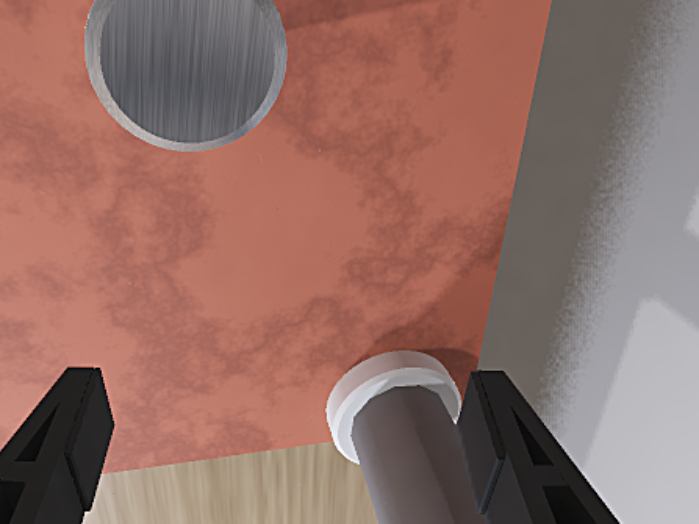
Question: What is the depth value of the can seen at 183,43? (in millimetres)
Answer: Looks like 153 millimeters.

Question: Where along the depth axis is point 355,294, counting from the camera? (in millimetres)
Answer: The depth is 380 millimeters.

Question: Say the depth of point 219,412. (in millimetres)
Answer: The camera is 400 millimeters from point 219,412.

Question: Point 388,260 is how far from the camera? (in millimetres)
Answer: 373 millimeters from the camera.

Question: Would you say point 319,271 or point 576,147 is farther from the camera?
Answer: That's point 576,147.

Question: Work out how far point 645,208 is from the camera's viewpoint. (in millimetres)
Answer: Somewhere near 739 millimeters.

Question: How far is point 634,266 from where the picture was taken? (in millimetres)
Answer: Depth: 767 millimeters.

